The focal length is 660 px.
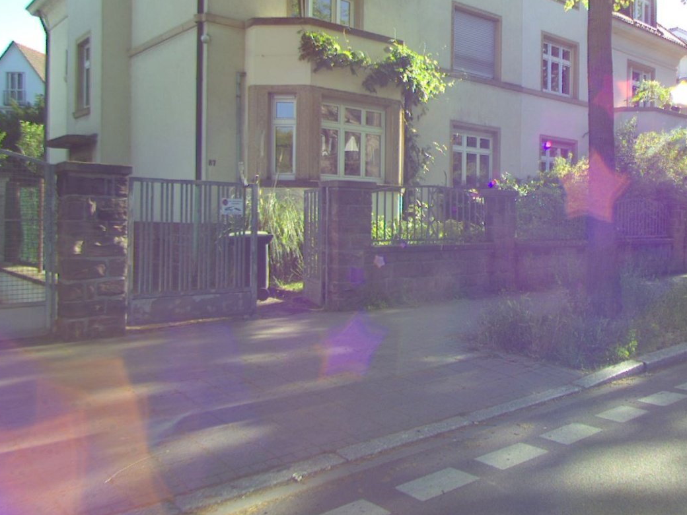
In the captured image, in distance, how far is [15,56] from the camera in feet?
184

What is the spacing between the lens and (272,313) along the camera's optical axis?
9.03 m

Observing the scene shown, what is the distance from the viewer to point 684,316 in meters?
7.84

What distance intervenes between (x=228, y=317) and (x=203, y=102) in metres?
6.36

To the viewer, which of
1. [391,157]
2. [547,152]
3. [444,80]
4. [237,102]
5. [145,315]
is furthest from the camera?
[547,152]

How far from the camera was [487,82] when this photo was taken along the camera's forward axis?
1818 cm

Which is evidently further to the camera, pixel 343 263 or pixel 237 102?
pixel 237 102

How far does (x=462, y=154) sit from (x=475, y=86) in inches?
75.3

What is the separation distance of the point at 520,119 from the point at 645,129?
19.0 feet

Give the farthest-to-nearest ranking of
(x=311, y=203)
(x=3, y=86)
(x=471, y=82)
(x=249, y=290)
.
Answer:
(x=3, y=86)
(x=471, y=82)
(x=311, y=203)
(x=249, y=290)

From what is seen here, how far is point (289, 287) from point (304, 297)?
46 centimetres

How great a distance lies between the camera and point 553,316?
290 inches

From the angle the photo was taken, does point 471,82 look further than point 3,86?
No

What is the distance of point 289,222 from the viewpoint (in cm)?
1223

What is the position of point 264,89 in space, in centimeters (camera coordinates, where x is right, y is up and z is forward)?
(-157, 330, 1348)

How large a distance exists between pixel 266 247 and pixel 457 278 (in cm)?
313

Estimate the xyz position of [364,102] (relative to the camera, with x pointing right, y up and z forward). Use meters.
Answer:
(0.48, 3.31, 14.35)

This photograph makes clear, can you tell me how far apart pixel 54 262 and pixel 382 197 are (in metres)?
8.35

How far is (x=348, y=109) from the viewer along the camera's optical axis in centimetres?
1587

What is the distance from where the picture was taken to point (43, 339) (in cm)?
732

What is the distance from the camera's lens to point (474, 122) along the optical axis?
18.0 m

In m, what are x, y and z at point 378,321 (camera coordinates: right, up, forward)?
(0.46, -0.77, 8.28)

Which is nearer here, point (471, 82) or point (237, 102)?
point (237, 102)
